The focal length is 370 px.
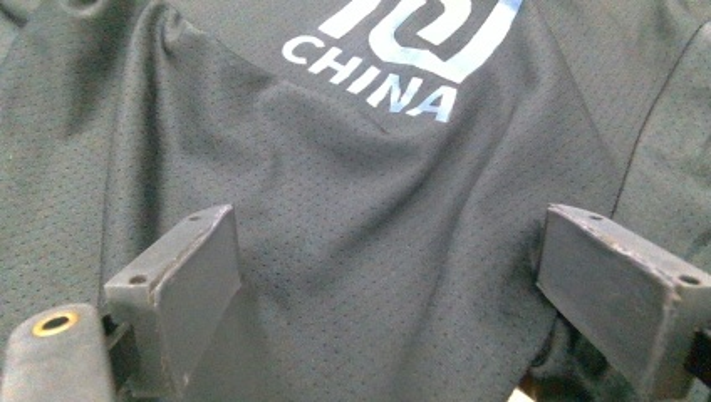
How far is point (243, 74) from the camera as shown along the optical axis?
0.562 ft

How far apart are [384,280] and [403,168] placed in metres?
0.048

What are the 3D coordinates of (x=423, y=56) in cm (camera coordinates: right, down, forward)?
(3.4, -7.2, 18.1)

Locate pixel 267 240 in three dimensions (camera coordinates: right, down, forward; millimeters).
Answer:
(-29, 13, 120)

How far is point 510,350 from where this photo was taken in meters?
0.095

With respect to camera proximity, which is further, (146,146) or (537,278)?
(146,146)

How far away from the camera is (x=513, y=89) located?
16.6cm

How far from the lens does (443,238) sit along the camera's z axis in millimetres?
124

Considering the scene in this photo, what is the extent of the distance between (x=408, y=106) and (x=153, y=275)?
0.428 feet

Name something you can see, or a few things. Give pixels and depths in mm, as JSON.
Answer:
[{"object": "logo", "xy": [411, 51], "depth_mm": 183}]

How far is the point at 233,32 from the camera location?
19.6 cm

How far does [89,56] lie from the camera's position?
174mm

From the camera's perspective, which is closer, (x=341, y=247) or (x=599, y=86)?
(x=341, y=247)

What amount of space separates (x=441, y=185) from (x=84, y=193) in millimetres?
138

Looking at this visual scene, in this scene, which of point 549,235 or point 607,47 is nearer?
point 549,235

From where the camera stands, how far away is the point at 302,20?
19.9cm

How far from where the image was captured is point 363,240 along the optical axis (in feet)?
0.405

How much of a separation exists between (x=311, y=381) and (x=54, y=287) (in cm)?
8.6
